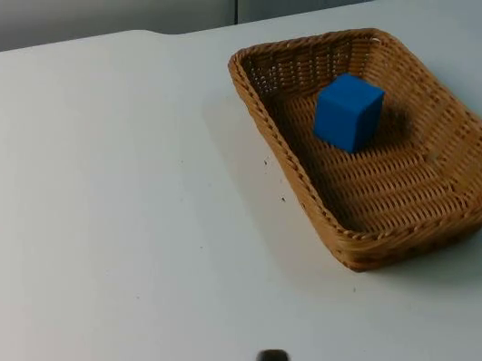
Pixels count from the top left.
Report the depth value at the cube. In m, please.
Answer:
0.542
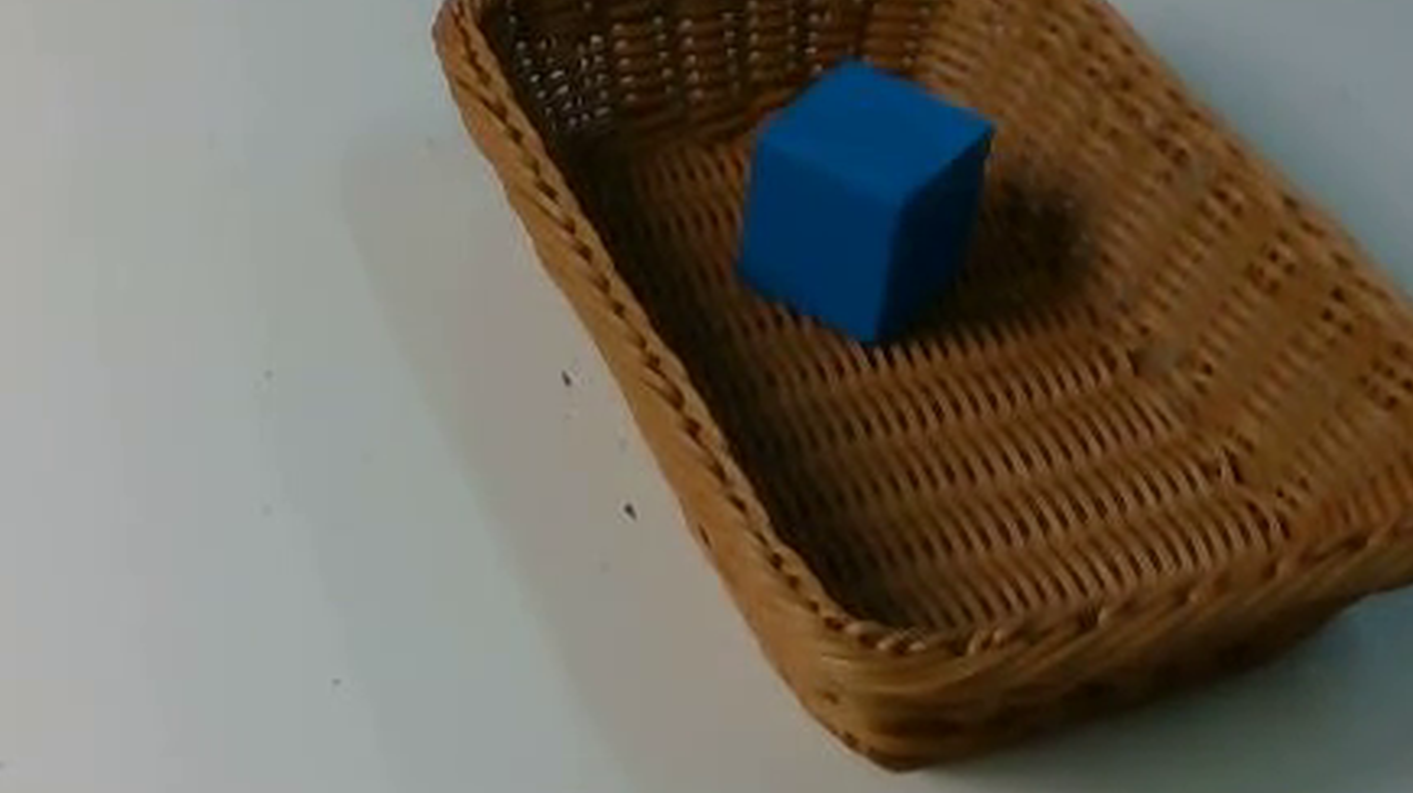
Report the depth value at the cube. In m, please.
Answer:
0.543
